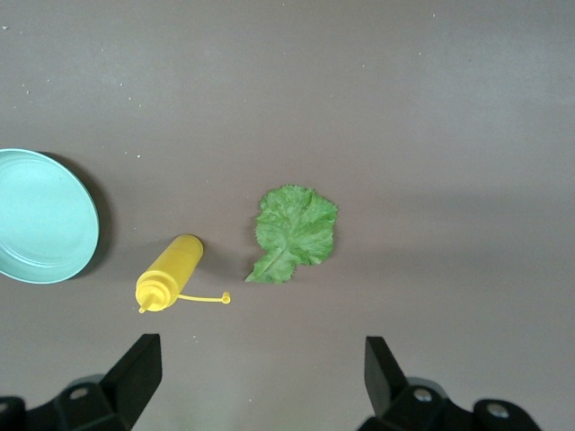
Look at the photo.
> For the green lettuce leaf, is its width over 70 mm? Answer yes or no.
Yes.
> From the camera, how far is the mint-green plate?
The depth at the mint-green plate is 509 mm.
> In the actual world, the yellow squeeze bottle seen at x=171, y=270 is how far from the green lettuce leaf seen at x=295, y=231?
Measured in 3D, the distance from the yellow squeeze bottle to the green lettuce leaf is 179 mm.
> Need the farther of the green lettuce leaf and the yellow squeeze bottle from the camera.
Looking at the green lettuce leaf and the yellow squeeze bottle, the one further back is the green lettuce leaf.
